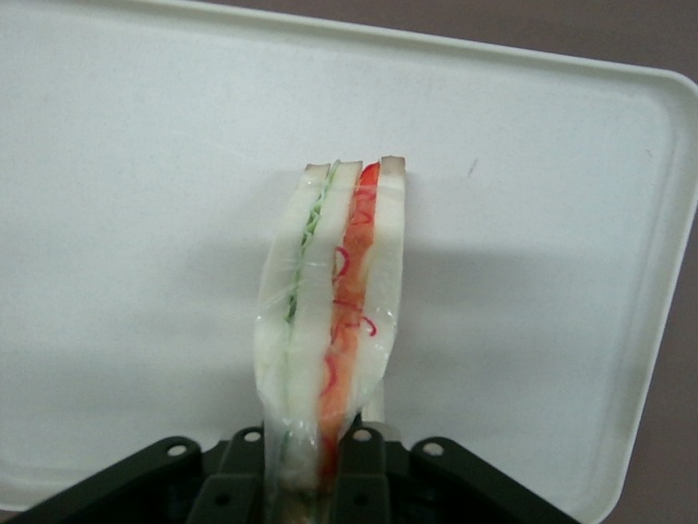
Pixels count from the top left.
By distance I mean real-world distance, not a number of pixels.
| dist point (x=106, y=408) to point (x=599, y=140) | 30.2 centimetres |
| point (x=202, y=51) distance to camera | 20.2 centimetres |
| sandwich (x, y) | (x=328, y=340) |
